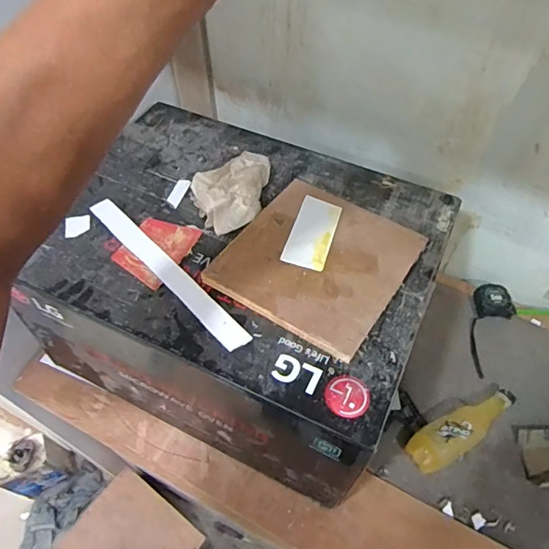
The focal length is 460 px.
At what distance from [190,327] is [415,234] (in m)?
0.326

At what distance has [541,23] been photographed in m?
0.588

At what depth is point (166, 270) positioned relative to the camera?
0.599m

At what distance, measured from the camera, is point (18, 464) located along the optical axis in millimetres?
1297

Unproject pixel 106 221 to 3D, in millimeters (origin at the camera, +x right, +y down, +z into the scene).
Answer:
(-235, -74, 647)

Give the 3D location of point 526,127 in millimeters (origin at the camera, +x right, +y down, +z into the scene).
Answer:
(372, -217, 697)

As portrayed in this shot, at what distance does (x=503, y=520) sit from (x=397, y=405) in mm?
228

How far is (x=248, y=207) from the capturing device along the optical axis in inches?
25.41

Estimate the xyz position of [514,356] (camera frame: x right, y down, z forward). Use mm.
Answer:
(454, 155, 886)

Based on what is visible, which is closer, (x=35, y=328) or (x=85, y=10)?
(x=85, y=10)

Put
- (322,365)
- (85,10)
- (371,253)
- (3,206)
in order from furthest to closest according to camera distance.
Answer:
(371,253) > (322,365) > (3,206) > (85,10)

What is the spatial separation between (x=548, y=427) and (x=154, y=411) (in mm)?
662

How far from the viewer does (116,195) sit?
68.1 cm

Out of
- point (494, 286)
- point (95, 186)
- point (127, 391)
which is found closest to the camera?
point (95, 186)

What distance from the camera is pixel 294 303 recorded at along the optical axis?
552 mm

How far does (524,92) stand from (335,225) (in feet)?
1.070

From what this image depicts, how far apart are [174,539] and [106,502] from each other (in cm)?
23.2

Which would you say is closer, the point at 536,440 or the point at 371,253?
the point at 371,253

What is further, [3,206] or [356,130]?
[356,130]

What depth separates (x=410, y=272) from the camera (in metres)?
0.611

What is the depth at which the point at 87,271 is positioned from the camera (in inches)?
23.47

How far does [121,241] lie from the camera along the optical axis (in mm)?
628

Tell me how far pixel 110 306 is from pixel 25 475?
106.7 cm
